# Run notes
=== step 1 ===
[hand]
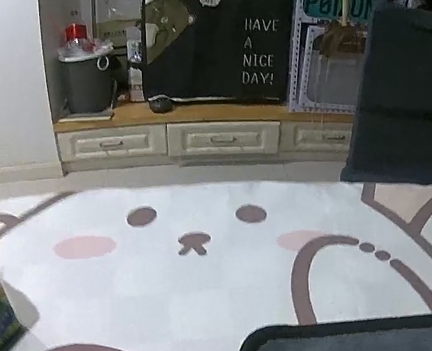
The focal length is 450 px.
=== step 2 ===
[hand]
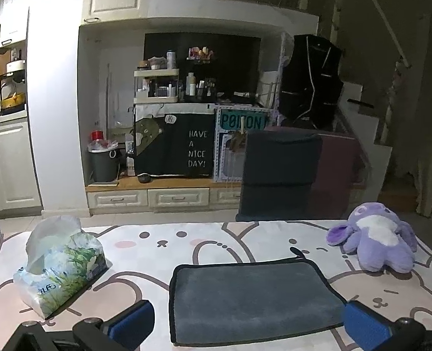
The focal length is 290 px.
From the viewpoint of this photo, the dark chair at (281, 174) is 135.5 cm away.
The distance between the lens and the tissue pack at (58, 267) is 42.2 cm.
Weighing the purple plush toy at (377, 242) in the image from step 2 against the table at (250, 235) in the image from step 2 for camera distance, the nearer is the purple plush toy.
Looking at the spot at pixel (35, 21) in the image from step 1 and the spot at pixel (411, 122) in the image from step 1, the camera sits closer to the spot at pixel (411, 122) in the image from step 1.
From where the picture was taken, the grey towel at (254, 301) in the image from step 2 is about 44.9 cm away.
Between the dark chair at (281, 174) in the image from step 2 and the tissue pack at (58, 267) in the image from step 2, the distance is 111.1 cm.
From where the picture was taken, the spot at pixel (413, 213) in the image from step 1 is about 35.9 cm away.
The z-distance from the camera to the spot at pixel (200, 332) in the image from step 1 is 25.5 cm.
